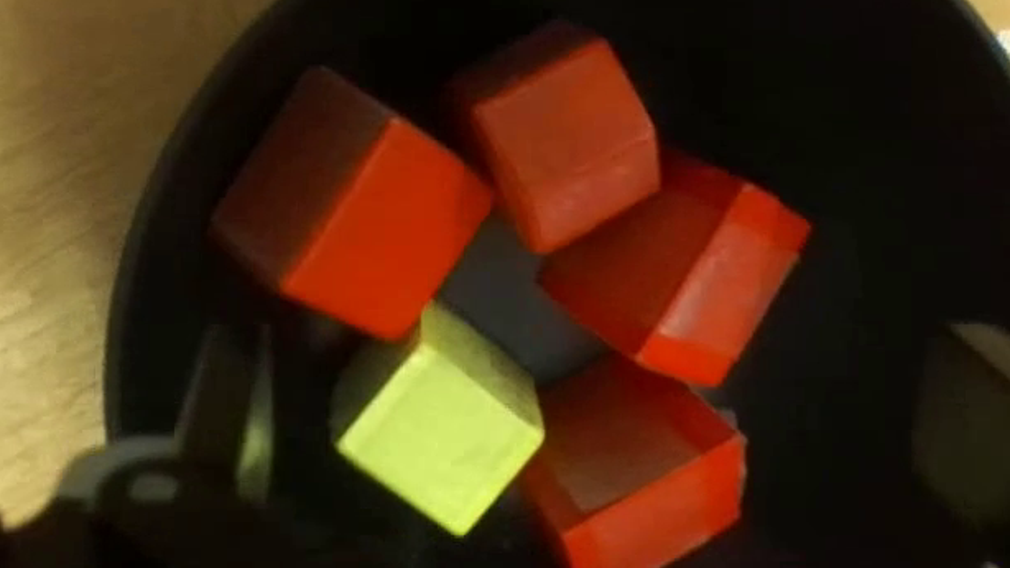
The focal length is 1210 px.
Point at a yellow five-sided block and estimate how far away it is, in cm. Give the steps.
Location: (440, 428)
Edge pixels: (359, 355), (516, 475)
Size in pixels = √((516 - 359)² + (475 - 355)²) = 198 px
Physical size ≈ 4.0 cm
Distance from the camera = focal length × physical size / size in pixels = 1210 × 4.0 / 198 = 24.4 cm
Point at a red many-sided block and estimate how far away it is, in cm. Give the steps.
Location: (352, 211)
Edge pixels: (255, 149), (447, 274)
Size in pixels = √((447 - 255)² + (274 - 149)²) = 229 px
Physical size ≈ 4.3 cm
Distance from the camera = focal length × physical size / size in pixels = 1210 × 4.3 / 229 = 22.7 cm
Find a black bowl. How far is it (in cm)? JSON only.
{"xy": [826, 79], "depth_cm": 24.0}
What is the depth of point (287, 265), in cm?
21.3
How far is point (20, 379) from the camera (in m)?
0.253
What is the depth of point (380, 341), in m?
0.248
